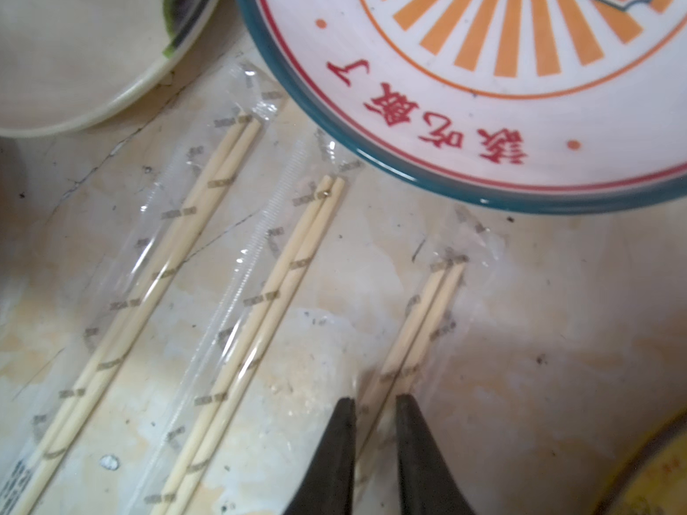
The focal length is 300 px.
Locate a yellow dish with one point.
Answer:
(678,475)

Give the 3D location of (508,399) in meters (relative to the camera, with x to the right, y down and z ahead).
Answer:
(0.056, 0.045, 0.095)

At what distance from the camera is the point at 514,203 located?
76 millimetres

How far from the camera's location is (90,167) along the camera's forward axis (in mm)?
135

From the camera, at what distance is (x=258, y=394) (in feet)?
0.371

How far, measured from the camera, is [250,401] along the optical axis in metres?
0.114

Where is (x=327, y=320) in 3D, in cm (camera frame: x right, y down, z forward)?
(-0.5, 2.2, 11.0)

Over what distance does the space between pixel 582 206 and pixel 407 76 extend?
69 mm

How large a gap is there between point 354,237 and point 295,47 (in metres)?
0.062

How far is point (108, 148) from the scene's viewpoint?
0.134m

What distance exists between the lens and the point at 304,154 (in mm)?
116

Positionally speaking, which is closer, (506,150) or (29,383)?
(506,150)

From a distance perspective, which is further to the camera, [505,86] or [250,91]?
[250,91]

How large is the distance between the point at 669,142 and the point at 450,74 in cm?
6.8

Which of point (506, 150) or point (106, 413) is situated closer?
point (506, 150)

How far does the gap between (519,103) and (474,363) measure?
0.084 meters

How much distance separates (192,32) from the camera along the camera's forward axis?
11.4 centimetres

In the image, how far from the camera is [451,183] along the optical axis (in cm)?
8.1
